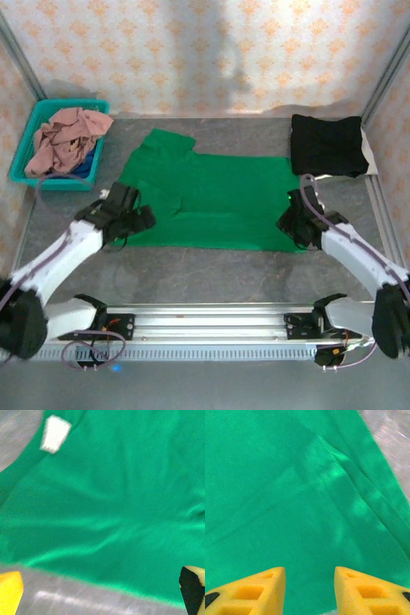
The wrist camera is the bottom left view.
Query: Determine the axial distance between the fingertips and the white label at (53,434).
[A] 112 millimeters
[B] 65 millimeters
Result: A
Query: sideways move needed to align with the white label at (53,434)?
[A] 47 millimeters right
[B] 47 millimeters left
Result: B
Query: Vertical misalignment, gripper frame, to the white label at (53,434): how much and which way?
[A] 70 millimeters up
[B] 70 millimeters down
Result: A
